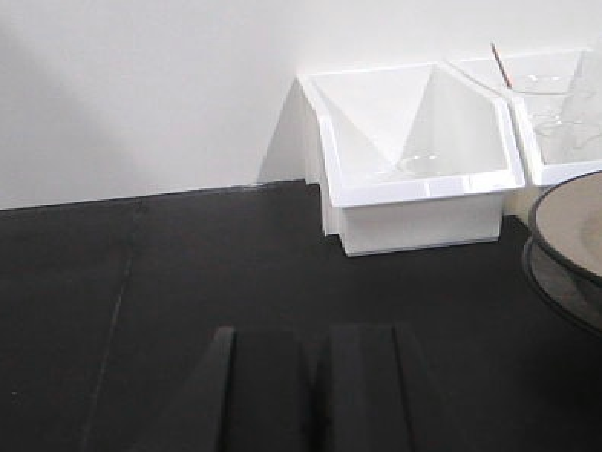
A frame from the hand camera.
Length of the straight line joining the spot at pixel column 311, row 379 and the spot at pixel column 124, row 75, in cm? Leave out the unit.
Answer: 69.9
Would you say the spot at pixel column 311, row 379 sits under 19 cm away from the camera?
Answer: yes
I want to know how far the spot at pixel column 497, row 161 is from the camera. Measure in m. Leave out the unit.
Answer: 0.609
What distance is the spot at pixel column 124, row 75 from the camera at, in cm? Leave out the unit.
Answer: 75.7
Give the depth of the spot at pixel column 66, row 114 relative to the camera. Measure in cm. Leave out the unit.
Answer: 76.5
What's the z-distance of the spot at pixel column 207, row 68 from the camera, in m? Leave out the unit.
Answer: 0.762
